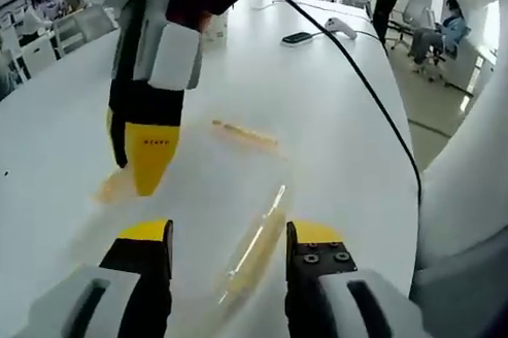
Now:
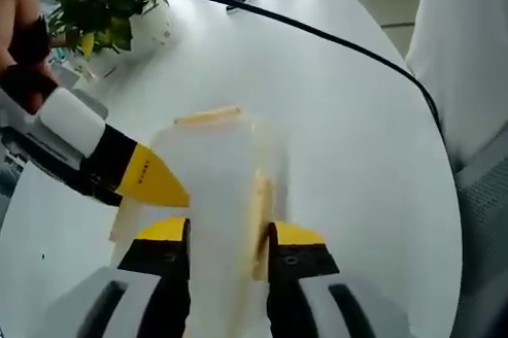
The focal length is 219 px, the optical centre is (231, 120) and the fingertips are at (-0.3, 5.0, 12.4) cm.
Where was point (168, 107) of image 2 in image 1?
[206, 103]
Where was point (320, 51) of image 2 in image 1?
[349, 118]
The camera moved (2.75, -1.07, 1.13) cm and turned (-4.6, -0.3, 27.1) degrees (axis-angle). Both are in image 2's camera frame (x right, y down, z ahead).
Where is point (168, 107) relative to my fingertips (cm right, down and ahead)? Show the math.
Same point in image 1: (206, 103)
Lens distortion: too large to triangulate
Estimated depth ≈ 35.4 cm
Right of the camera ≈ -10.5 cm
Down from the camera ≈ -2.2 cm
From the fingertips = (right, down, depth) − fingertips = (-10.5, -2.2, 35.4) − (-0.3, 5.0, 12.4) = (-10.2, -7.2, 23.0) cm
Would the fingertips close on that exact spot? no
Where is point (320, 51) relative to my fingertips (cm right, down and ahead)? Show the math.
Same point in image 1: (349, 118)
Lens distortion: too large to triangulate
Estimated depth ≈ 28.9 cm
Right of the camera ≈ 13.2 cm
Down from the camera ≈ -10.2 cm
From the fingertips = (right, down, depth) − fingertips = (13.2, -10.2, 28.9) − (-0.3, 5.0, 12.4) = (13.5, -15.2, 16.5) cm
Would the fingertips close on that exact spot? no
